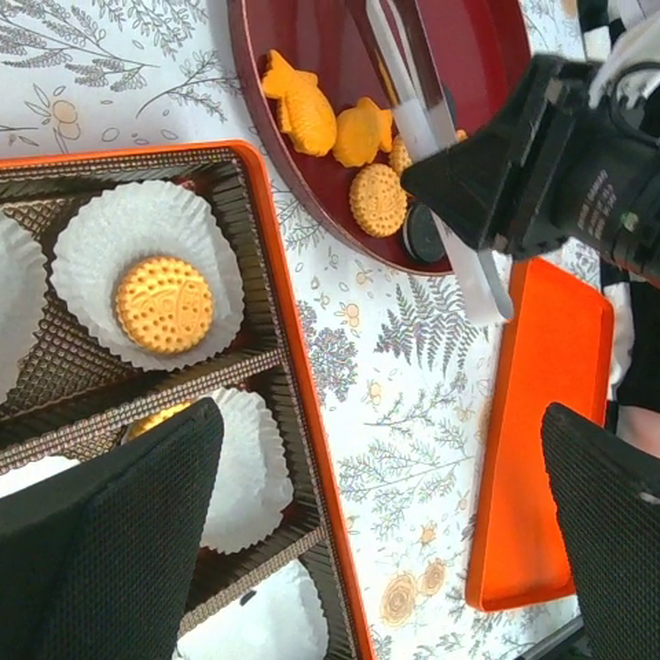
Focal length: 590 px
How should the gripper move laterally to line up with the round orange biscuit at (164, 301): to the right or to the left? left
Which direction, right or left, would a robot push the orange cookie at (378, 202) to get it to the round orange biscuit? left
